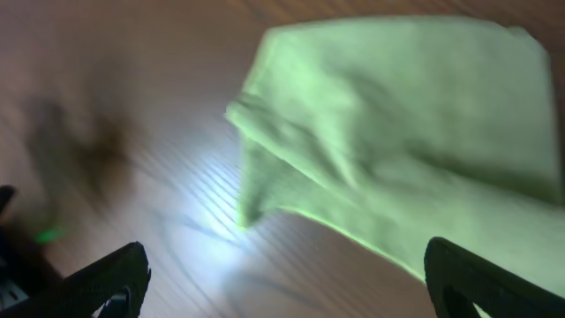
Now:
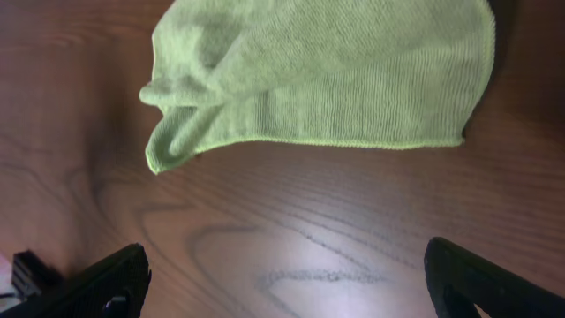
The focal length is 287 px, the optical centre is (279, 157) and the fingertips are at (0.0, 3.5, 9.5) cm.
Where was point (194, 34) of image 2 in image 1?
[344, 97]
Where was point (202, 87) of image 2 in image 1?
[338, 171]
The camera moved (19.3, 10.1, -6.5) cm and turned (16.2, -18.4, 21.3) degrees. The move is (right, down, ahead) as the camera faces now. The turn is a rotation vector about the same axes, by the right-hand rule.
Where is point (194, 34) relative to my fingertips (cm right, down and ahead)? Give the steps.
Match in image 1: (344, 97)
Lens distortion: small
Without the rotation = (344, 97) rotated by (-16.2, 18.4, -21.3) degrees = (432, 136)
Shift in x = 432 - 194 = 238 px
Pixels from centre = 432 - 279 = 153 px
Depth = (focal length · move right - pixels from centre · move ahead) / shift = (287 · 19.3 - 153 · (-6.5)) / 238 = (5539.1 - (-994.5)) / 238 = 6533.6 / 238 = 27.5 cm
Right of the camera = (x - centre x) · depth / focal length = (194 - 279) · 27.5 / 287 = -8.1 cm
Down from the camera = (y - centre y) · depth / focal length = (34 - 157) · 27.5 / 287 = -11.8 cm
From the fingertips = (right, down, depth) - fingertips = (-8.1, -11.8, 27.5) - (0.0, 3.5, 9.5) = (-8.1, -15.3, 18.0) cm
Would the fingertips close on that exact spot? no
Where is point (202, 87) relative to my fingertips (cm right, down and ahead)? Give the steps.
Match in image 1: (338, 171)
Lens distortion: small
Without the rotation = (338, 171) rotated by (-16.2, 18.4, -21.3) degrees = (467, 216)
Shift in x = 467 - 202 = 265 px
Pixels from centre = 467 - 279 = 188 px
Depth = (focal length · move right - pixels from centre · move ahead) / shift = (287 · 19.3 - 188 · (-6.5)) / 265 = (5539.1 - (-1222)) / 265 = 6761.1 / 265 = 25.5 cm
Right of the camera = (x - centre x) · depth / focal length = (202 - 279) · 25.5 / 287 = -6.8 cm
Down from the camera = (y - centre y) · depth / focal length = (87 - 157) · 25.5 / 287 = -6.2 cm
From the fingertips = (right, down, depth) - fingertips = (-6.8, -6.2, 25.5) - (0.0, 3.5, 9.5) = (-6.8, -9.7, 16.0) cm
Would the fingertips close on that exact spot? no
